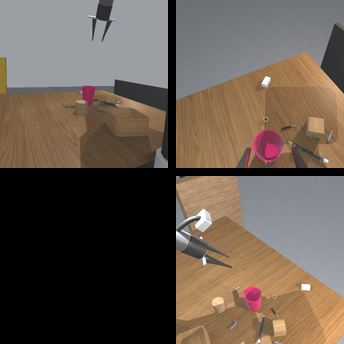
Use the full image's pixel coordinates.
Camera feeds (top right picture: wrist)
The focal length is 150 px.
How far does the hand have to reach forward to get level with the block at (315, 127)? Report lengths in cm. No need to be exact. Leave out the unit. 30
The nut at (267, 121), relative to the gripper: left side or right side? left
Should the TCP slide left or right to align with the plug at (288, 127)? right
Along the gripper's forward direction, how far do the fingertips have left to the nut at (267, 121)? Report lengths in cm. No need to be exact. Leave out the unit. 37
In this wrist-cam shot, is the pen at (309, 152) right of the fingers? yes
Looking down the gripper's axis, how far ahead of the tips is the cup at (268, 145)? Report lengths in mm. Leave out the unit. 318
